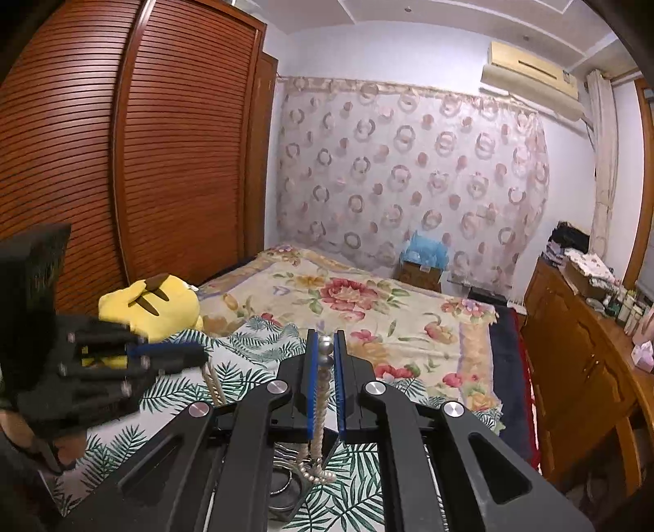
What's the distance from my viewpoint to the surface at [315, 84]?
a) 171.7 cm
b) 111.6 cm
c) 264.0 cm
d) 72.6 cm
a) 171.7 cm
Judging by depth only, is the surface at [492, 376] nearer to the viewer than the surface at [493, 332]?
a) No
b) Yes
b) Yes
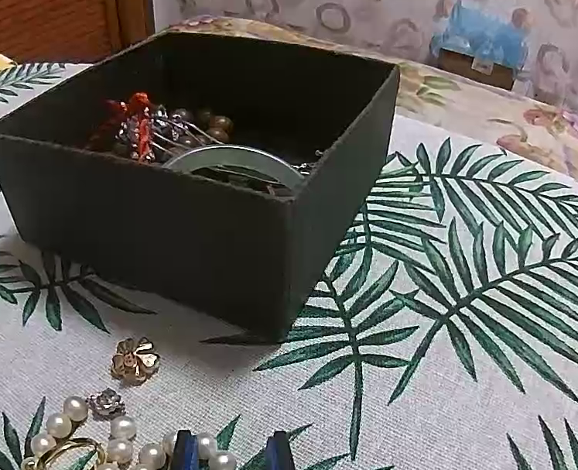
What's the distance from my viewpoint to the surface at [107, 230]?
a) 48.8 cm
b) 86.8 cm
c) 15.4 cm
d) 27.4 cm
c) 15.4 cm
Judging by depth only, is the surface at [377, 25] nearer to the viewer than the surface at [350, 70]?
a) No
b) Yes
a) No
